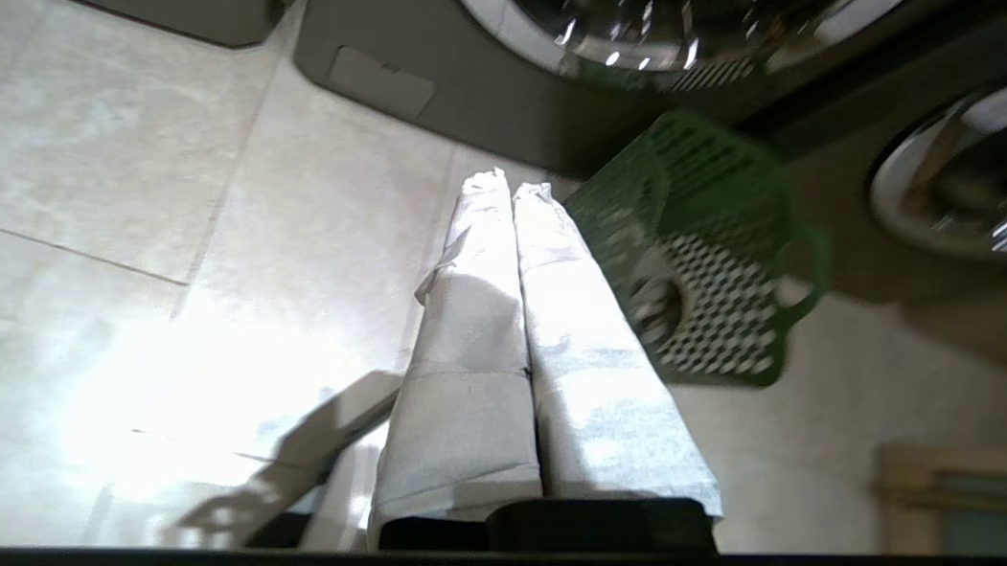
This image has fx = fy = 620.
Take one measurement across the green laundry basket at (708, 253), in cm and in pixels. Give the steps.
Real span ≈ 39.0 cm
Edge pixels: (638, 137), (781, 371)
Span in pixels = √((781 - 638)² + (371 - 137)²) = 274 px
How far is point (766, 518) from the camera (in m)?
1.169
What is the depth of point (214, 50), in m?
1.034
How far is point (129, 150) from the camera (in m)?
0.945
